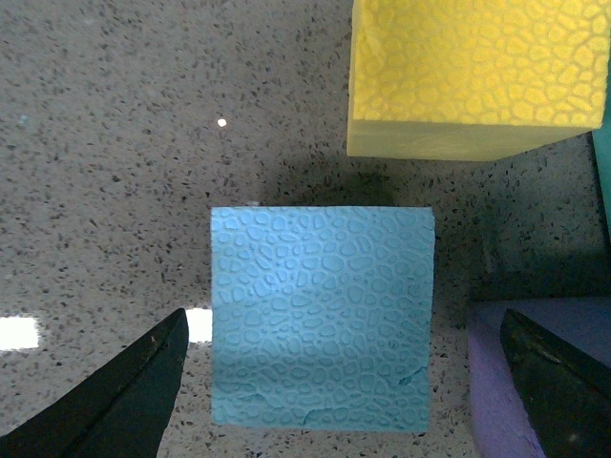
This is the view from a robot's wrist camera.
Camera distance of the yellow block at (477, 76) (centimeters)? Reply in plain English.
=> From where the picture was taken, the yellow block at (477, 76) is about 8.2 centimeters away.
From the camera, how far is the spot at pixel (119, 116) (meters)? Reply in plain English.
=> From the viewpoint of this photo, the spot at pixel (119, 116) is 0.154 meters away.
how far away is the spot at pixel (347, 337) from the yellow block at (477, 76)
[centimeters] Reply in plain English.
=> distance from the yellow block at (477, 76) to the spot at pixel (347, 337) is roughly 6.7 centimeters
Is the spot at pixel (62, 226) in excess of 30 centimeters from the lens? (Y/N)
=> N
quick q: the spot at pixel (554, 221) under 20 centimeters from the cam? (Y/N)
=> Y
